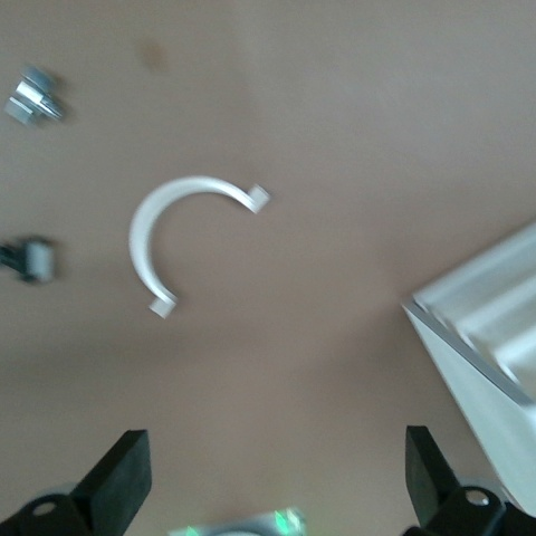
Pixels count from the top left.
(1) Looking at the image, does the curved white strip sit to the right of the end effector?
Solution: no
(2) Along the approach direction, how far must the gripper still advance to reach the curved white strip? A rough figure will do.
Solution: 358mm
(3) I'd like to know the vertical offset, gripper frame, from my fingers' line to the curved white strip. A rough figure will do.
Solution: up by 130mm
